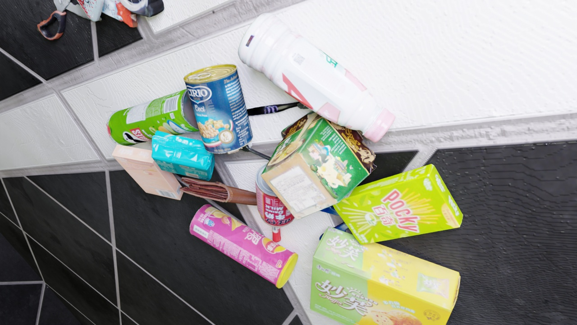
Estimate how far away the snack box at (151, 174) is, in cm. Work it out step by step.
Opposite edges: (128, 146), (177, 199)
Physical size ≈ 14.2 cm
Size in pixels = √((177 − 128)² + (199 − 146)²) = 72 px
Focal length ≈ 410 px
Depth = focal length × physical size ÷ size in pixels = 410 × 14.2 ÷ 72 = 80.9 cm
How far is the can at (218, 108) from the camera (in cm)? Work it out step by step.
Opposite edges: (208, 66), (231, 153)
Physical size ≈ 12.8 cm
Size in pixels = √((231 − 208)² + (153 − 66)²) = 90 px
Depth = focal length × physical size ÷ size in pixels = 410 × 12.8 ÷ 90 = 58.3 cm
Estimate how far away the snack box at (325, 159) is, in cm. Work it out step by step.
Opposite edges: (277, 197), (357, 131)
Physical size ≈ 13.5 cm
Size in pixels = √((357 − 277)² + (197 − 131)²) = 104 px
Depth = focal length × physical size ÷ size in pixels = 410 × 13.5 ÷ 104 = 53.2 cm
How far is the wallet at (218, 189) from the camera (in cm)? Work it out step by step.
Opposite edges: (181, 187), (256, 199)
Physical size ≈ 13.4 cm
Size in pixels = √((256 − 181)² + (199 − 187)²) = 76 px
Depth = focal length × physical size ÷ size in pixels = 410 × 13.4 ÷ 76 = 72.3 cm
